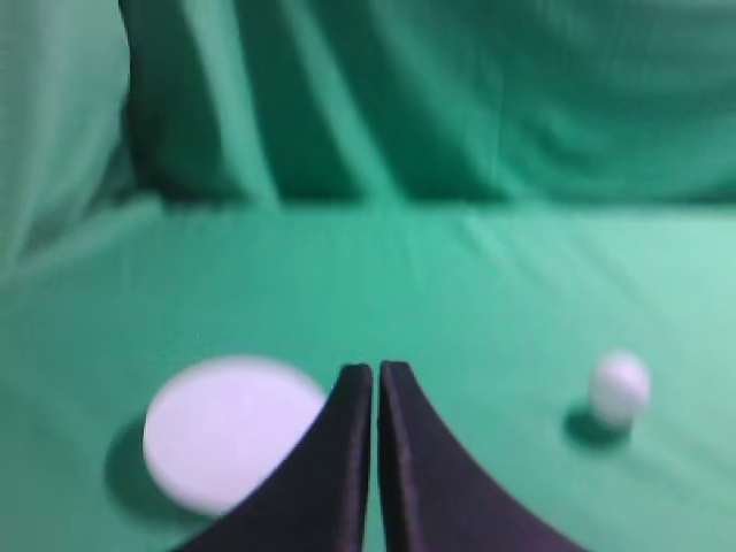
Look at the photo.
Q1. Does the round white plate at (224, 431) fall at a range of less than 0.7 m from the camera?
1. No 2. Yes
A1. 2

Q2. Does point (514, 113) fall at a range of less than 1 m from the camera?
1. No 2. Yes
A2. 2

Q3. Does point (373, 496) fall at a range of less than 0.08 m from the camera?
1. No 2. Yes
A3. 1

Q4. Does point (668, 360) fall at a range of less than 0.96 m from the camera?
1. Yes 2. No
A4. 1

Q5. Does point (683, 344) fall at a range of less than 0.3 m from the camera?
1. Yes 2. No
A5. 2

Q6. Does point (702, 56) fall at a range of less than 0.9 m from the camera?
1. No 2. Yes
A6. 2

